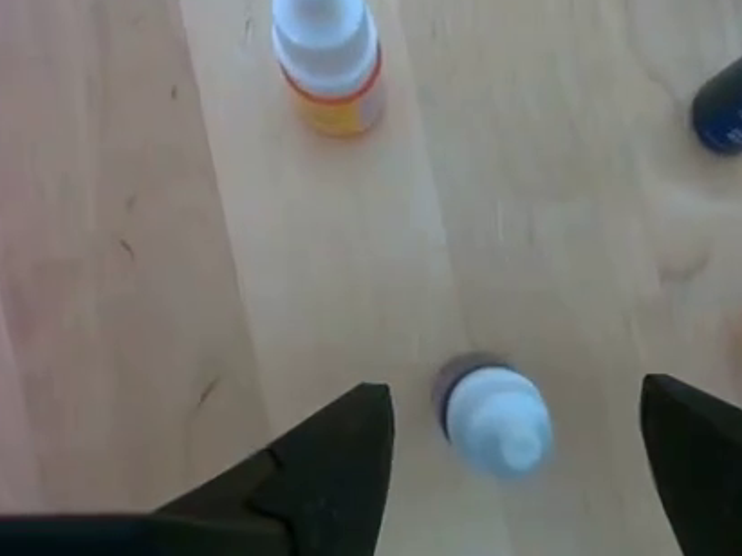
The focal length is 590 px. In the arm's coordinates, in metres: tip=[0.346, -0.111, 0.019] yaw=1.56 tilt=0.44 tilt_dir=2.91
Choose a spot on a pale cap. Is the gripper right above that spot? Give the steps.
Pale cap: pixel (493, 414)
Spot straight below the gripper: (515, 395)
Error right in the image ≈ -0.006 m
Error up in the image ≈ -0.002 m
Image right, in the arm's axes = (cos(yaw), sin(yaw)) = (cos(1.56), sin(1.56)) = (0.011, 1.000)
Image up, in the arm's axes = (-sin(yaw), cos(yaw)) = (-1.000, 0.011)
Move = error right × image right + error up × image up = -0.006 × (0.011, 1.000) + (-0.002) × (-1.000, 0.011) = (0.002, -0.006) m
New position = tip + move = (0.346, -0.111) + (0.002, -0.006) = (0.348, -0.117) m
Distance to move = √(0.002² + (-0.006)²) = 0.006 m
Lined up (within 0.02 m)? 0.006 < 0.02, so yes
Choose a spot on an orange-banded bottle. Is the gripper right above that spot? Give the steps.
Orange-banded bottle: pixel (325, 42)
Spot straight below the gripper: (515, 395)
Error right in the image ≈ -0.034 m
Error up in the image ≈ 0.056 m
Image right, in the arm's axes = (cos(yaw), sin(yaw)) = (cos(1.56), sin(1.56)) = (0.011, 1.000)
Image up, in the arm's axes = (-sin(yaw), cos(yaw)) = (-1.000, 0.011)
Move = error right × image right + error up × image up = -0.034 × (0.011, 1.000) + 0.056 × (-1.000, 0.011) = (-0.056, -0.033) m
New position = tip + move = (0.346, -0.111) + (-0.056, -0.033) = (0.290, -0.144) m
Distance to move = √((-0.056)² + (-0.033)²) = 0.065 m
Lined up (within 0.02 m)? 0.065 ≥ 0.02, so no
